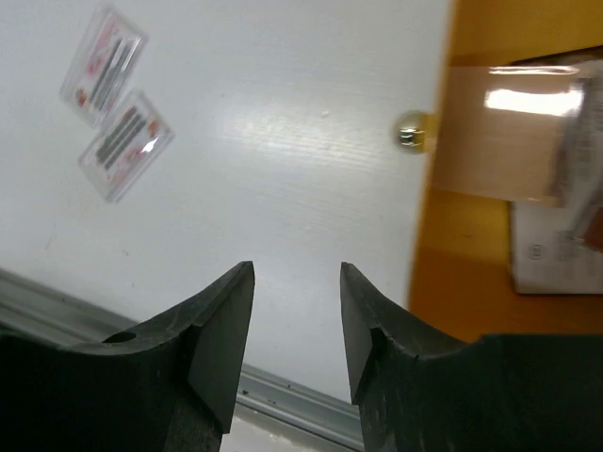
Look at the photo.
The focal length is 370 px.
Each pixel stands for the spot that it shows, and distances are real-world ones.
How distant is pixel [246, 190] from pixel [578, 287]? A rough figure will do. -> Around 28 cm
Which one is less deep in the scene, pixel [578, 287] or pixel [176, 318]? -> Pixel [176, 318]
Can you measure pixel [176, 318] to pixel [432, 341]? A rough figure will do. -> Around 6 cm
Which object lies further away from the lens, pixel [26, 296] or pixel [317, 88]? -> Pixel [26, 296]
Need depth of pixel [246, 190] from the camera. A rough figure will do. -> Around 38 cm
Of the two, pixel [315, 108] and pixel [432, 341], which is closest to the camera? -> Pixel [432, 341]
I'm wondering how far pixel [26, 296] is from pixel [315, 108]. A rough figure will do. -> Around 49 cm
